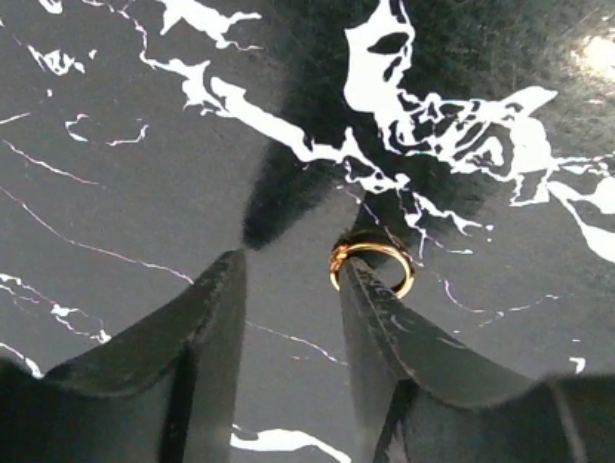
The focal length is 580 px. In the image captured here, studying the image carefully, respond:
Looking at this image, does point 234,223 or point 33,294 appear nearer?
point 234,223

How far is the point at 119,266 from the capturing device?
6.71 inches

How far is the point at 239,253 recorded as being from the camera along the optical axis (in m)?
0.151

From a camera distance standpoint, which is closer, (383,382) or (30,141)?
(383,382)

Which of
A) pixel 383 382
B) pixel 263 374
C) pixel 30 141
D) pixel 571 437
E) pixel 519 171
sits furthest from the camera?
pixel 263 374

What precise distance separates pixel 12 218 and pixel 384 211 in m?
0.109

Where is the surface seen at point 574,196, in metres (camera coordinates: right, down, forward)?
(0.059, -0.008, 0.127)

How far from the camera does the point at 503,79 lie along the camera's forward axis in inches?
4.51

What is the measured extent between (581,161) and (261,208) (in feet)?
0.245

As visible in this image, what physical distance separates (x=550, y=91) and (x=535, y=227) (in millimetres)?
34

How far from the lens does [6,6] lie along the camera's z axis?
0.416ft

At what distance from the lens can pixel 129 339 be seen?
9.0 cm

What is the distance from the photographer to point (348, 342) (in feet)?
0.499

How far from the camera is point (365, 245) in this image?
144mm

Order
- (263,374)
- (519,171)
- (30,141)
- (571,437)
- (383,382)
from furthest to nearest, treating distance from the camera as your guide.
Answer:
(263,374) → (30,141) → (519,171) → (383,382) → (571,437)

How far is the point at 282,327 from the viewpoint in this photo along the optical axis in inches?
6.75

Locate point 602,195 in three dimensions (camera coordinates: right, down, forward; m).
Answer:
(0.064, -0.008, 0.125)

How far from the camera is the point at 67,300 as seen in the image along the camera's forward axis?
0.185m

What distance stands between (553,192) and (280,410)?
0.116 m

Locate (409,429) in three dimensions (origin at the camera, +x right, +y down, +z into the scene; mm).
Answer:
(13, 24, 72)

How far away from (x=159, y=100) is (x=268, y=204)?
0.037 metres

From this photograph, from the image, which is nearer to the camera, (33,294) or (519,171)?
(519,171)

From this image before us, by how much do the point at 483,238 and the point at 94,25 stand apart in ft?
0.335
